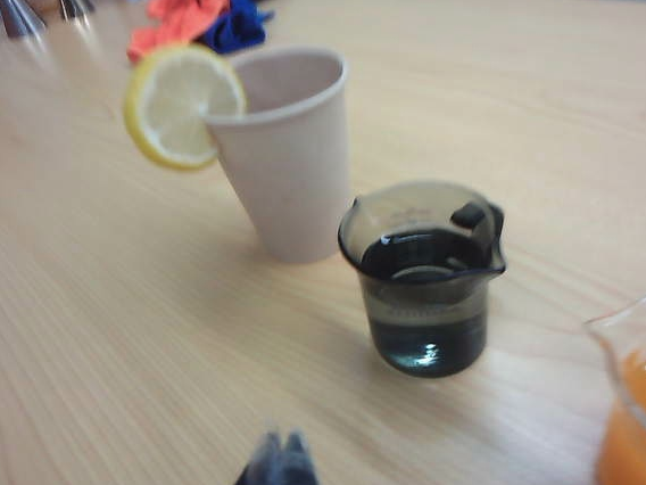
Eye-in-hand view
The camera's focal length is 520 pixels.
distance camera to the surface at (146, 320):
11 inches.
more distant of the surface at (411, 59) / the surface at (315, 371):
The surface at (411, 59).
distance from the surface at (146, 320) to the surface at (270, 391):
3 inches.
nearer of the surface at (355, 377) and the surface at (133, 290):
The surface at (355, 377).
